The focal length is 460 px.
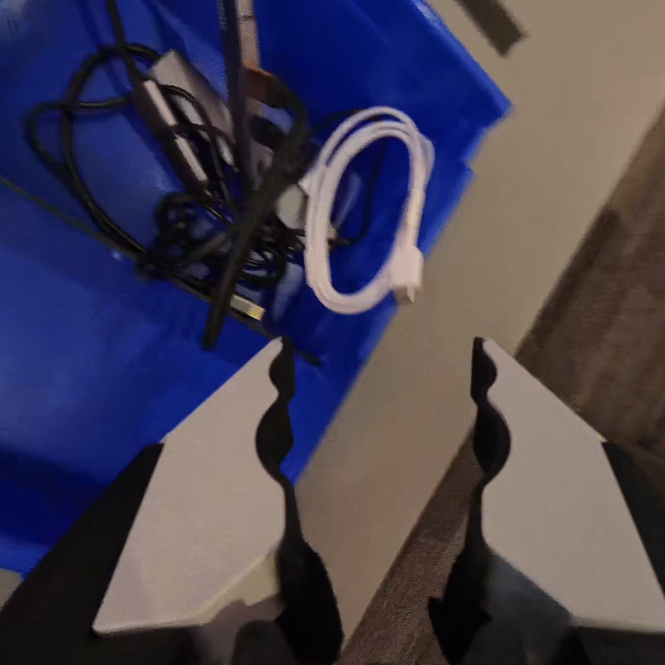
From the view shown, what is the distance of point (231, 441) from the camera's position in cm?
9.3

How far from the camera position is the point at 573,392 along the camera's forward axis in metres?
1.232

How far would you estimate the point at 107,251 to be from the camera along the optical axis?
26.3 centimetres

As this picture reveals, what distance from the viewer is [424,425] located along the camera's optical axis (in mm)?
331

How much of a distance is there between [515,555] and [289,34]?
0.258 meters

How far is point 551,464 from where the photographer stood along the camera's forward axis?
79 mm

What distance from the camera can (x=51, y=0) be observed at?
25.0 centimetres

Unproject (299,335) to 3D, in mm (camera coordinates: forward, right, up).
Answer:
(260, -15, -5)

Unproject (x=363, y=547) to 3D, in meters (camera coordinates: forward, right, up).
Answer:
(0.323, 0.025, -0.162)

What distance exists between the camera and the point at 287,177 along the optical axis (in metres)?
0.267

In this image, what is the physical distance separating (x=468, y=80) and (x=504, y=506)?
0.198 m

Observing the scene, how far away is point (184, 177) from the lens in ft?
0.850

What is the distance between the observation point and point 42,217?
254 mm

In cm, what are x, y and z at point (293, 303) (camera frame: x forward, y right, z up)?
(29.3, -2.0, 1.4)
